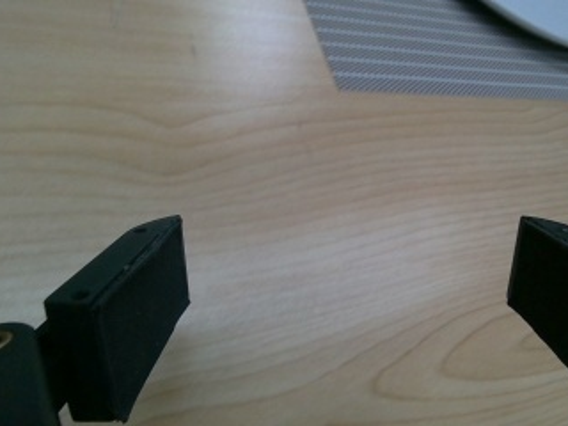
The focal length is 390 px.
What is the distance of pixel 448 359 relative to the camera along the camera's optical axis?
13.7 centimetres

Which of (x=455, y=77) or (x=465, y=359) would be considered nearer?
(x=465, y=359)

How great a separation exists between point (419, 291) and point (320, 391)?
0.056 m

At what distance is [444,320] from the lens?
0.474 ft

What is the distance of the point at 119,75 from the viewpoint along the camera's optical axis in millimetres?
173

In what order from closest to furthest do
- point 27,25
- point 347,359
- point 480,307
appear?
point 347,359 → point 480,307 → point 27,25

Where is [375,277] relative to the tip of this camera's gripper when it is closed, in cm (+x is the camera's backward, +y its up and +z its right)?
(-3.6, -1.8, 1.7)

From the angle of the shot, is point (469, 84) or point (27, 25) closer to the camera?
point (27, 25)

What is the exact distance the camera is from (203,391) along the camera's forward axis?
0.384ft

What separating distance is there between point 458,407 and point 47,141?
177 millimetres

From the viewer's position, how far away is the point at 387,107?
0.662ft

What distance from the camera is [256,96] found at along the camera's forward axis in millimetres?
185

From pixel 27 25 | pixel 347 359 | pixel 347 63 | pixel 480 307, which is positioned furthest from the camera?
pixel 347 63

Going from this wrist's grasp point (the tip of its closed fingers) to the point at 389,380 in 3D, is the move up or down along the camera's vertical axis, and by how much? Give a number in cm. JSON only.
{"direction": "down", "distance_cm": 5.0}

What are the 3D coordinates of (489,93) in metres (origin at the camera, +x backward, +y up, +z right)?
(-0.231, 0.075, 0.129)

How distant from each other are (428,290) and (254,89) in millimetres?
121

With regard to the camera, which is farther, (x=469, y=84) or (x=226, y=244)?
(x=469, y=84)

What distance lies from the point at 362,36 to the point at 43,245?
200 millimetres

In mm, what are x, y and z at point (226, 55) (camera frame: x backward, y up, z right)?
(-195, 78, -28)

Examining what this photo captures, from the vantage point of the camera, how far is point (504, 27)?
0.282 m

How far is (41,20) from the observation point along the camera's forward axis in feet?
0.589

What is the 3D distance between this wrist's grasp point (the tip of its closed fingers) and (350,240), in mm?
43

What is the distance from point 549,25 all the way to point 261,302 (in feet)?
1.061

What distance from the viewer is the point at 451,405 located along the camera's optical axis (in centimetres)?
12.8

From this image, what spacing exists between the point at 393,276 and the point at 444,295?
0.075 feet

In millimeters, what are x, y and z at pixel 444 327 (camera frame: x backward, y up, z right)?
(-143, -44, 62)

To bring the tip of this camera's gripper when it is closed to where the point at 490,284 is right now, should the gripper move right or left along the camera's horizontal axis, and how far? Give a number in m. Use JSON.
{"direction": "right", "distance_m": 0.070}
